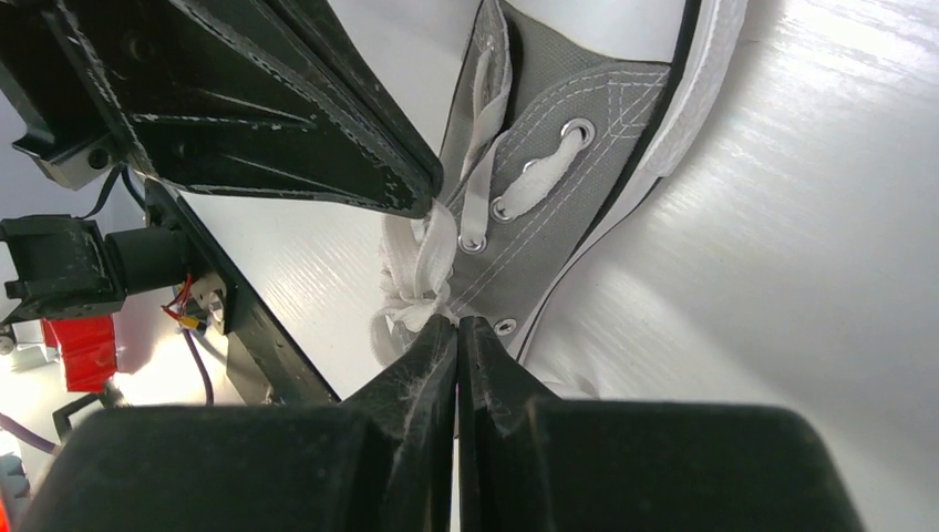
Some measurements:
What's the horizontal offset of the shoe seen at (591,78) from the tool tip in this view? 3.9cm to the right.
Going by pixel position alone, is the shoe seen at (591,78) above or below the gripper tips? Above.
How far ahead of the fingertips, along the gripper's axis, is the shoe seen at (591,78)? ~4.8cm.
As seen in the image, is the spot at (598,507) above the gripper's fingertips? No.
